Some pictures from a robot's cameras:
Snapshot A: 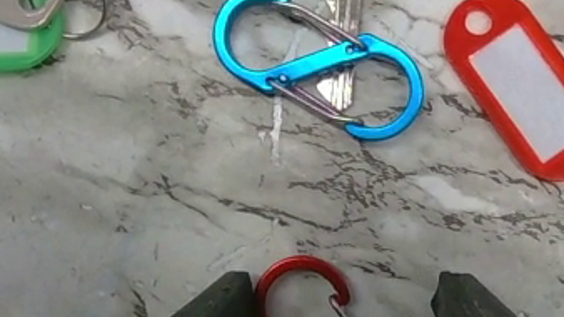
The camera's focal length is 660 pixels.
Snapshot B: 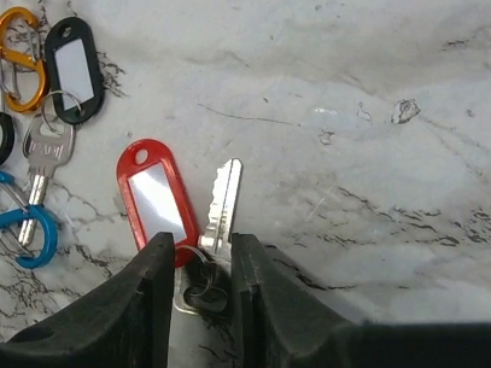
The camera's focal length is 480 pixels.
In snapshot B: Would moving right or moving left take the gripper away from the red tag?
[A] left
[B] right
B
